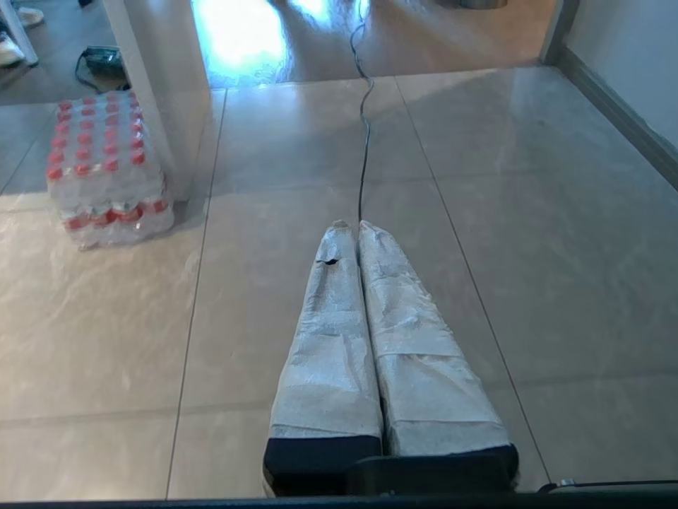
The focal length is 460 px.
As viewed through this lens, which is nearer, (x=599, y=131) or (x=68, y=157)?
(x=68, y=157)

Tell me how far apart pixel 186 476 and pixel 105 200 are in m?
0.633

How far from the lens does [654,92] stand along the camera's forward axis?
1283 millimetres

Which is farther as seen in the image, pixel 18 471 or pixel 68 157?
pixel 68 157

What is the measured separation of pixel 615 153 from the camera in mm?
1339

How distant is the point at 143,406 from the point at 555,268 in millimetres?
895

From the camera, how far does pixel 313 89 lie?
1.634 metres

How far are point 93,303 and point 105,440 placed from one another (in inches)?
12.85

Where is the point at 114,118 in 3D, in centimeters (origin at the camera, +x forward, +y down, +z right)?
(112.7, -34.1, -56.6)

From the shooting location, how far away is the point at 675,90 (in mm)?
1214

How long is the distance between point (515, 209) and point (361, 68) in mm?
895

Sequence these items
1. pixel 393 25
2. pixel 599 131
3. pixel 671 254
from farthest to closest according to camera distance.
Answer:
pixel 393 25 → pixel 599 131 → pixel 671 254

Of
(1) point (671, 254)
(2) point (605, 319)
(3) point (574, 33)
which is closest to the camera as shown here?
(2) point (605, 319)

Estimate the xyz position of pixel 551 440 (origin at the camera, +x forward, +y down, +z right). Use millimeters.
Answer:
(775, 308, 351)

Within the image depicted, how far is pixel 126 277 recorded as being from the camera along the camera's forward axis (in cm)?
102.9

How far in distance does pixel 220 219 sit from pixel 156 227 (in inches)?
6.22

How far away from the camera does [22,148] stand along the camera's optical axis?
55.66 inches

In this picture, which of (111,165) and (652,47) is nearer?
(111,165)

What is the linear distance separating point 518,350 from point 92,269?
946mm

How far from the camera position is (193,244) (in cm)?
110.1

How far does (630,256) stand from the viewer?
1.062m

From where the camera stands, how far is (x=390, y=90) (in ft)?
5.314

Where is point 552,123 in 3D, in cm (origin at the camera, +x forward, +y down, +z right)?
(145.2, -40.2, 65.3)
